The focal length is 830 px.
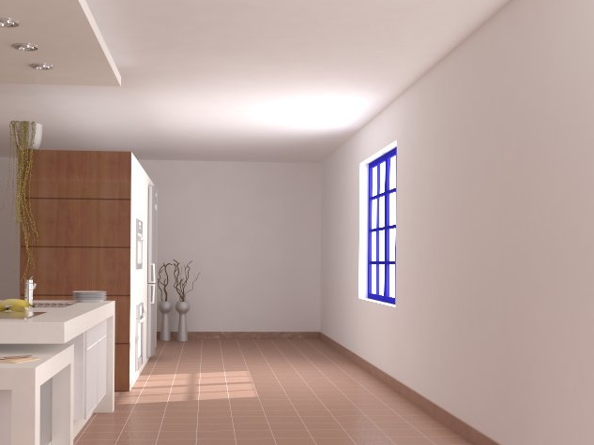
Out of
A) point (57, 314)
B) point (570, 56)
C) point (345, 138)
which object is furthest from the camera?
point (345, 138)

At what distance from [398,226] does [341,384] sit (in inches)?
59.6

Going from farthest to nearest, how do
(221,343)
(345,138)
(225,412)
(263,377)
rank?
(221,343) → (345,138) → (263,377) → (225,412)

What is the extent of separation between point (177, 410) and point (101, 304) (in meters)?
1.08

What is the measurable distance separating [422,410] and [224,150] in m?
5.37

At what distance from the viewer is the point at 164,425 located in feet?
17.8

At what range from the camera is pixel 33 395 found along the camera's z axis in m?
3.38

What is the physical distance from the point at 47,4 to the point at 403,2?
73.1 inches

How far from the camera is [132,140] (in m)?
9.72

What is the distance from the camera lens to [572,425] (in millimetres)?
3651

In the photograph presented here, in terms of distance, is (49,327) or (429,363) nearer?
(49,327)

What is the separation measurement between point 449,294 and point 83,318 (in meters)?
2.42

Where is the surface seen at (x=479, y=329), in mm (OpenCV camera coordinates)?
(1081, 633, 4917)

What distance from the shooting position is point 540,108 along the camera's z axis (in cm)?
411

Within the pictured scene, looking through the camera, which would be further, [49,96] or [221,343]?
[221,343]

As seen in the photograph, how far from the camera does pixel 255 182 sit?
11.8 meters

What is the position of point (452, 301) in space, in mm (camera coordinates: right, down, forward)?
(1023, 519, 5471)

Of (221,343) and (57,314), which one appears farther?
(221,343)

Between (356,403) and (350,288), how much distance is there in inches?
120

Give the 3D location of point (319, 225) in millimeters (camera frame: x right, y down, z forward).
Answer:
(318, 43, 11832)

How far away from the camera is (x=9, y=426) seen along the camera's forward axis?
12.5 feet

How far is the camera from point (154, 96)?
7.17 m

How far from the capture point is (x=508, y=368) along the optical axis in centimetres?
445
